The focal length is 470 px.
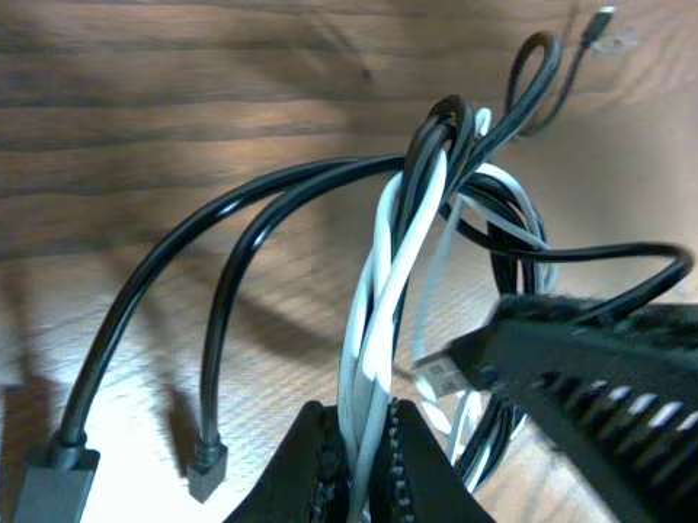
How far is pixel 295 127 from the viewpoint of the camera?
16.7cm

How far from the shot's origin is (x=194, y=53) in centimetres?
14.3

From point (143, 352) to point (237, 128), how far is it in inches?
2.94

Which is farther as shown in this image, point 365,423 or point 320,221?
point 320,221

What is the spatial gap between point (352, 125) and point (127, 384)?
119 millimetres

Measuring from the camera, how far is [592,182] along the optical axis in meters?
0.324

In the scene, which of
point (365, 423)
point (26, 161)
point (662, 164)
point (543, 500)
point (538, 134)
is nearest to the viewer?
point (365, 423)

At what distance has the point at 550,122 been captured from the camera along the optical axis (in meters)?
0.283

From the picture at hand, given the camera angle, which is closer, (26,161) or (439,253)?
(26,161)

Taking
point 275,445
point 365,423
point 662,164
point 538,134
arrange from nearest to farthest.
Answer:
point 365,423
point 275,445
point 538,134
point 662,164

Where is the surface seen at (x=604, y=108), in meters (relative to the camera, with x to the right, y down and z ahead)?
(0.184, -0.111, 0.334)

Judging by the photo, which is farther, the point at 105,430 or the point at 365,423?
the point at 105,430

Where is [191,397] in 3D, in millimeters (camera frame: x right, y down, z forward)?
(-49, 42, 147)

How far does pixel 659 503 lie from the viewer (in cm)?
10.2

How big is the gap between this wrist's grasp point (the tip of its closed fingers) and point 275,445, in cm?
8.3

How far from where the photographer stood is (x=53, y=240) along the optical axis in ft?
0.399

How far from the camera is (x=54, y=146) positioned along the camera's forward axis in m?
0.121

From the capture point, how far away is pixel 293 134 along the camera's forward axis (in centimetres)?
16.6

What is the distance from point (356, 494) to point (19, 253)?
0.100 meters

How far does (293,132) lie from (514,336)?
102mm

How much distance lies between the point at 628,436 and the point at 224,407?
0.115 m

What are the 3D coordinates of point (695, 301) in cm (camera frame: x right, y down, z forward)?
(38.3, 4.4, 50.6)

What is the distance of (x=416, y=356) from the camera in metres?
0.213

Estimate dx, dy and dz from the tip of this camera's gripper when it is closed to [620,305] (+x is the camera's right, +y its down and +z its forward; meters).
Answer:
(0.063, -0.023, 0.015)

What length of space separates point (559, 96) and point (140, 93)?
25.2cm

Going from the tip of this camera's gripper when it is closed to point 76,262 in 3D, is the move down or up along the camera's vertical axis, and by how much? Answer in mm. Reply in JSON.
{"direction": "up", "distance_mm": 34}

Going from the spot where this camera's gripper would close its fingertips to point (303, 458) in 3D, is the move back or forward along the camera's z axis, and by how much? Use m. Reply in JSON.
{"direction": "back", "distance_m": 0.025}
